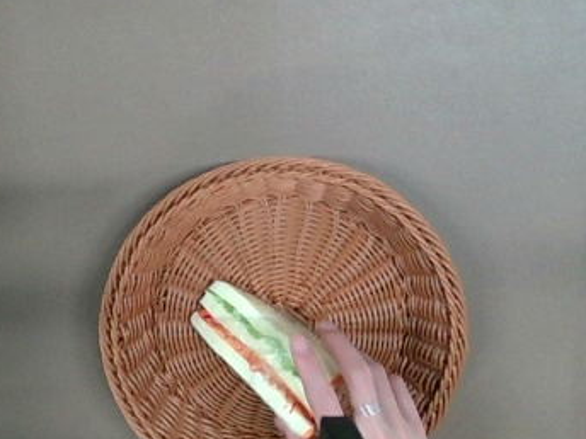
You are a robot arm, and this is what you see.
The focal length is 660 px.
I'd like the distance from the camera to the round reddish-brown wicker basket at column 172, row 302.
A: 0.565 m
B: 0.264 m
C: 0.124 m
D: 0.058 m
A
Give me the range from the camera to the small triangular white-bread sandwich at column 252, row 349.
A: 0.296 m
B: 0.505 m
B
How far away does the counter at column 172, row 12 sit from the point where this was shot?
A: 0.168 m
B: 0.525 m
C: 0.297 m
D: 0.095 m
B
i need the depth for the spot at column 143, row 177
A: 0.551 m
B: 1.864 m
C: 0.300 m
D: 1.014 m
A
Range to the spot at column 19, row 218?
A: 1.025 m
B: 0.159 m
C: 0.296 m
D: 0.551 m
D
